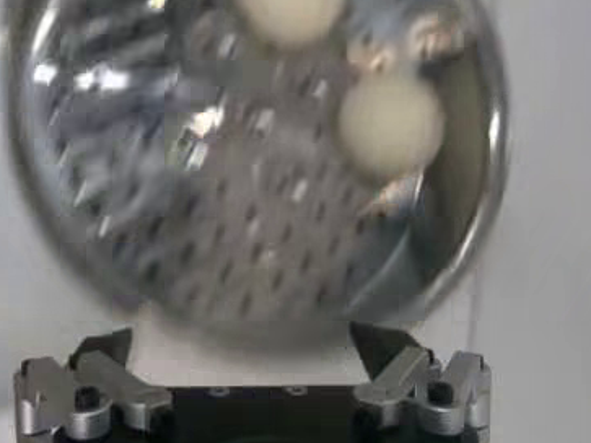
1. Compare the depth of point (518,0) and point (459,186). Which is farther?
point (518,0)
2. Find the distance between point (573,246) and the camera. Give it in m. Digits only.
0.573
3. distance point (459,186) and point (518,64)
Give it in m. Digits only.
0.340
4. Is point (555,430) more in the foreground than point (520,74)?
yes
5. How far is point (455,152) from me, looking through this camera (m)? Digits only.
0.370
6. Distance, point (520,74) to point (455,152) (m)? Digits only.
0.314
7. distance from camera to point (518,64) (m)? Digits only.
0.630
